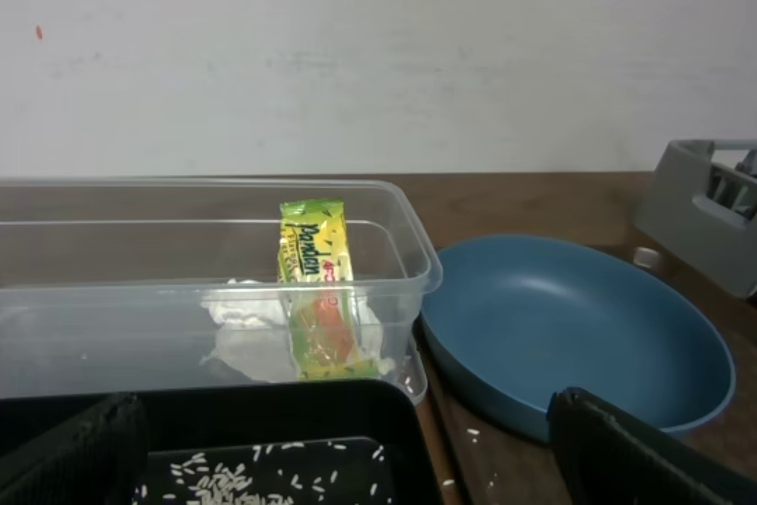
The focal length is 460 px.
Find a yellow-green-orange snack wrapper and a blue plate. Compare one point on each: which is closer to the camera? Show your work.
Yellow-green-orange snack wrapper: pixel (316, 258), depth ≈ 31.5 cm
Blue plate: pixel (548, 317), depth ≈ 37.4 cm
Depths: 31.5 < 37.4
Answer: yellow-green-orange snack wrapper
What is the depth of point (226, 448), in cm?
26.0
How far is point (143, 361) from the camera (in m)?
0.252
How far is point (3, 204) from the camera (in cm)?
31.5
